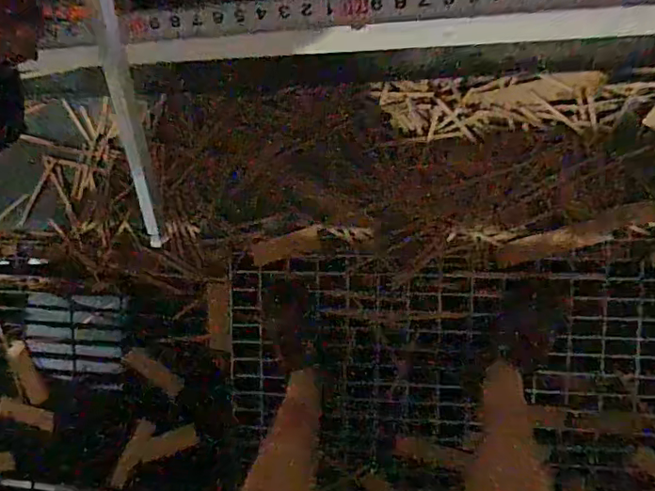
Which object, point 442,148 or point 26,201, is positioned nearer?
point 442,148

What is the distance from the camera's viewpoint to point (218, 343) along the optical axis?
105.0 centimetres

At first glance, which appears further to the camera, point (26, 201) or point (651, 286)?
point (26, 201)

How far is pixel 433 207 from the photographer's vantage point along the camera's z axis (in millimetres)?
966

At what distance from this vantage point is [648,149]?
3.066 feet

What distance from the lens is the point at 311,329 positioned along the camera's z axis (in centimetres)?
102.9

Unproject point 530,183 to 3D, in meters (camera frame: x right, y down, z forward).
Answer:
(0.353, -0.108, 0.958)

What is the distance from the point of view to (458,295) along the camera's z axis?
97.2 cm

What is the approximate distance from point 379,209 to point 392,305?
18.1 centimetres

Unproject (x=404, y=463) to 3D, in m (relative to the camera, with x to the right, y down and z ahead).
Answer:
(0.139, 0.398, 0.983)

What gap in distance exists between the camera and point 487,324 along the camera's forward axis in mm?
976

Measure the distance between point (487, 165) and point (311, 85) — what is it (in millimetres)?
343

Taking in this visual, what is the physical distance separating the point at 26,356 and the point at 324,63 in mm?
893

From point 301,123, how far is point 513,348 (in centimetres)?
55.4

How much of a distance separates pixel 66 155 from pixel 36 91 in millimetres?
133

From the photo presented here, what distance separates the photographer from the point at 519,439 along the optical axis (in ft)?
3.090

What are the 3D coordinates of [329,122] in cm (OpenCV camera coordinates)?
(0.3, -22.5, 97.7)

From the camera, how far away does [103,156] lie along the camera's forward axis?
101.0 cm

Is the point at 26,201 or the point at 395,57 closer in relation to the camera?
the point at 395,57

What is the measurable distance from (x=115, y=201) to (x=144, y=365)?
35.2cm

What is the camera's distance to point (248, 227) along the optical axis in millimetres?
1017
